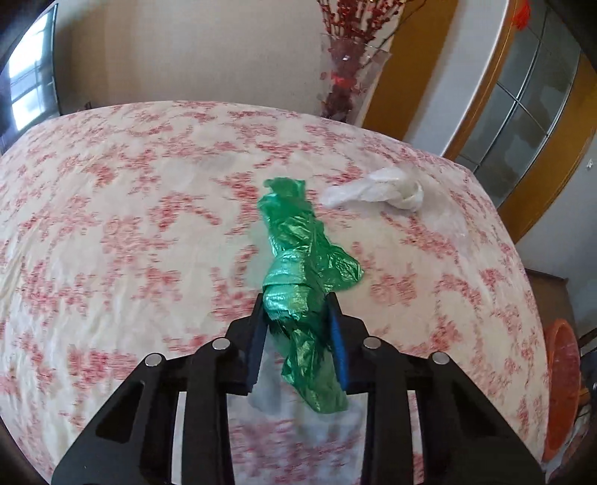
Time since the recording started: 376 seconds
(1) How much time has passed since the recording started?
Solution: 376 seconds have passed since the recording started.
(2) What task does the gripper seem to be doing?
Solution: Picking up or putting down a plastic bag
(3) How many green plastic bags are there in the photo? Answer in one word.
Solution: One
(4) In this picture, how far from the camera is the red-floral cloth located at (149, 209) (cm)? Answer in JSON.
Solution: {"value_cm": 15.6}
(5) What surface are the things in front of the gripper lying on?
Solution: They are on a table covered with a white cloth that has a red pattern.
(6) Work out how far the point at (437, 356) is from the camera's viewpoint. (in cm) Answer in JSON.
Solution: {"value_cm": 6.5}
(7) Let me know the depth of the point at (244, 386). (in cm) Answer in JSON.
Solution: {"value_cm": 6.3}
